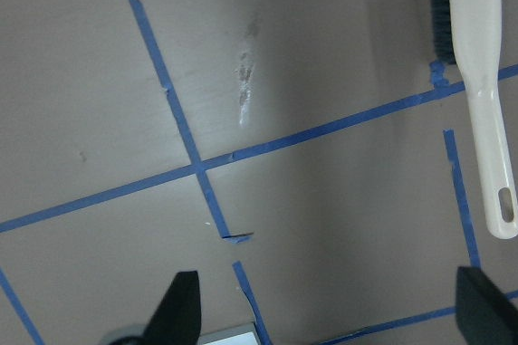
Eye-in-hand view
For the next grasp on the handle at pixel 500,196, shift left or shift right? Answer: Right.
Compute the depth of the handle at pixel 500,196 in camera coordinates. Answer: 13.3 in, roughly.
